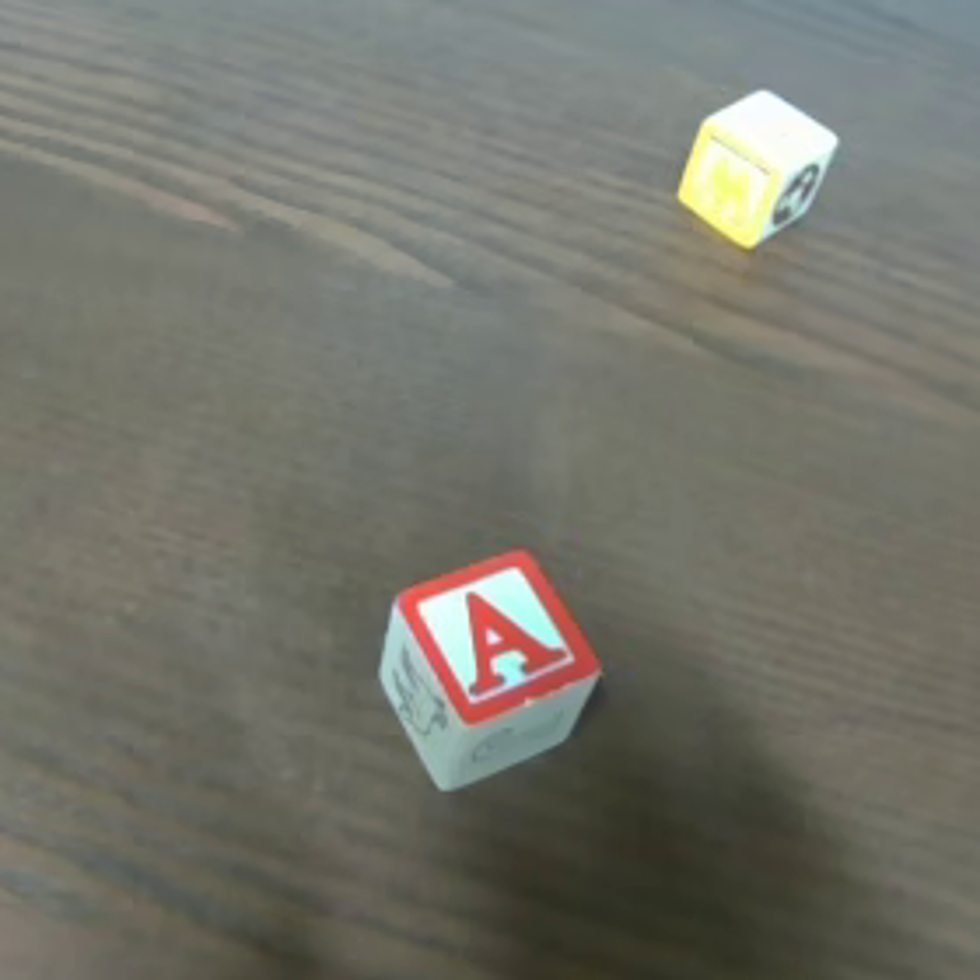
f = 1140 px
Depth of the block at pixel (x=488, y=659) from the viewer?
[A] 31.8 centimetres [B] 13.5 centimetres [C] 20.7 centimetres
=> C
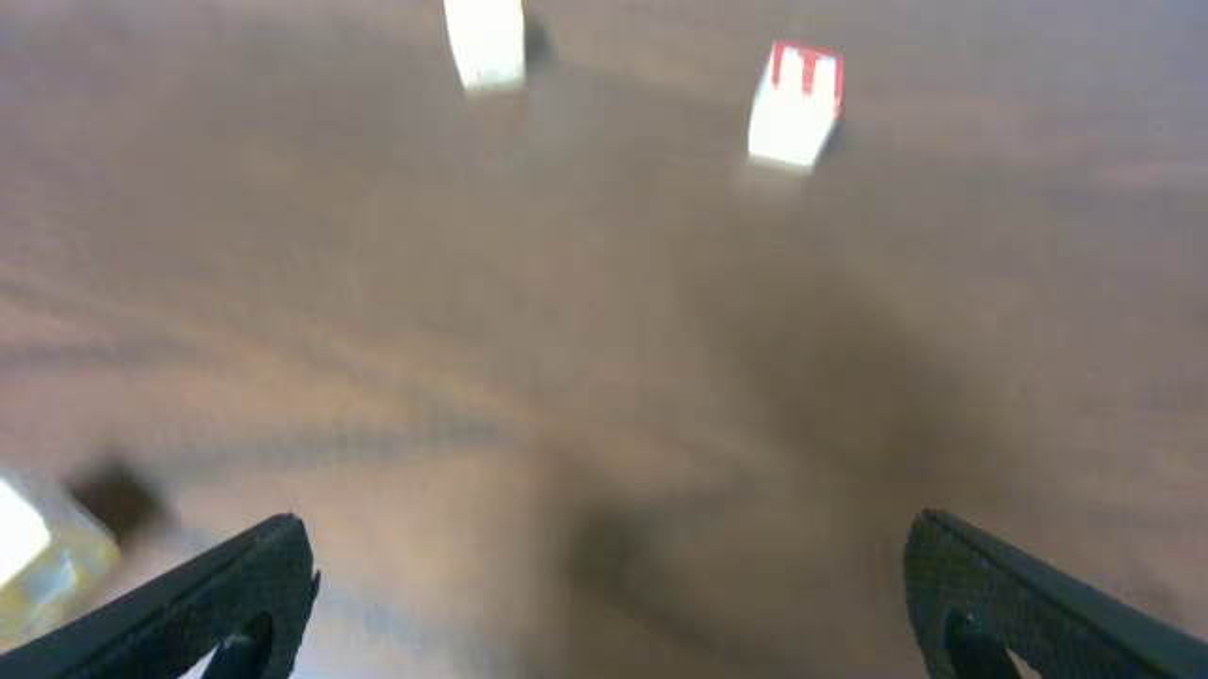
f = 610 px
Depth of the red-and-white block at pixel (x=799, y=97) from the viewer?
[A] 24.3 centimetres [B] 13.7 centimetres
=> A
